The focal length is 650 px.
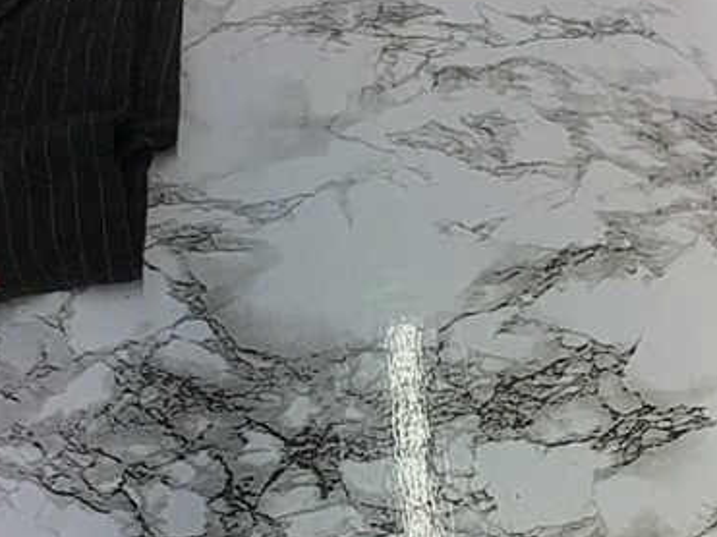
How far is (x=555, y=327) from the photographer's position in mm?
298

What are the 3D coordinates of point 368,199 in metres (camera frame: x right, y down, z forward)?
(0.004, -0.034, 0.320)

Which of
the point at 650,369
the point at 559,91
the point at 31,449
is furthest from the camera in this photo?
the point at 559,91

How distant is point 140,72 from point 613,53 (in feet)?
0.902

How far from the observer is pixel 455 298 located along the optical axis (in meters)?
0.302

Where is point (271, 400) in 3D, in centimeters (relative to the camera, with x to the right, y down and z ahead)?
(-3.9, 5.7, 28.0)

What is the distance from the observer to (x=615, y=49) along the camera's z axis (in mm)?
372

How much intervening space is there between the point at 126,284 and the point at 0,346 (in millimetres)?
71

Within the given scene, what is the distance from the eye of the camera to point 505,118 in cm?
34.4

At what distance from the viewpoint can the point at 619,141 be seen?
343 mm

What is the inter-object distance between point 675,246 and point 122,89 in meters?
0.298

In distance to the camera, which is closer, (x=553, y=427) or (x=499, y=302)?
(x=553, y=427)

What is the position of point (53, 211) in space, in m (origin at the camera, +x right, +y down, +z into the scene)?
(-0.138, -0.028, 0.275)

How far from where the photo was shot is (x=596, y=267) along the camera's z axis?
312mm

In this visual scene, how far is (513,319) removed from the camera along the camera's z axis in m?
0.299

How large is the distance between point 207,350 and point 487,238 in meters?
0.143

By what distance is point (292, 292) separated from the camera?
11.81 inches

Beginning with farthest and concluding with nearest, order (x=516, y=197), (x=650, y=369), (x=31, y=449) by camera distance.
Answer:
1. (x=516, y=197)
2. (x=650, y=369)
3. (x=31, y=449)

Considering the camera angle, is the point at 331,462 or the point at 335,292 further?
the point at 335,292

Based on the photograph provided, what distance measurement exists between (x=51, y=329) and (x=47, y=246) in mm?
42

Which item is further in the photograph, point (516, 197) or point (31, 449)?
point (516, 197)

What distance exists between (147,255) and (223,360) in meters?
0.065

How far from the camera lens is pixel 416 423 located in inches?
10.96
